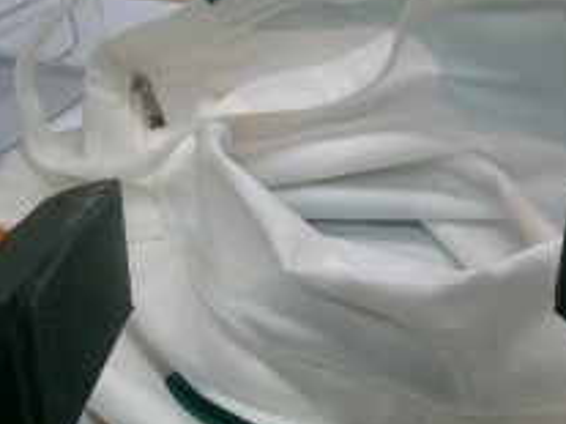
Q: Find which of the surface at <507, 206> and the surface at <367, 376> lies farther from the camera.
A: the surface at <507, 206>
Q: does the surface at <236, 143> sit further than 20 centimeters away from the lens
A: yes
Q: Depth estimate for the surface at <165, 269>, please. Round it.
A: 24 centimeters
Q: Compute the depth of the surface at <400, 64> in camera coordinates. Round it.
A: 26 centimeters
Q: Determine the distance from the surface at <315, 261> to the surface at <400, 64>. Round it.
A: 12 centimeters
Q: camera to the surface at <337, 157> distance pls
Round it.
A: 27 centimeters
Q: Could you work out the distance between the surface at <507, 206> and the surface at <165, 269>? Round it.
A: 14 centimeters
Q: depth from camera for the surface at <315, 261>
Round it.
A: 18 centimeters
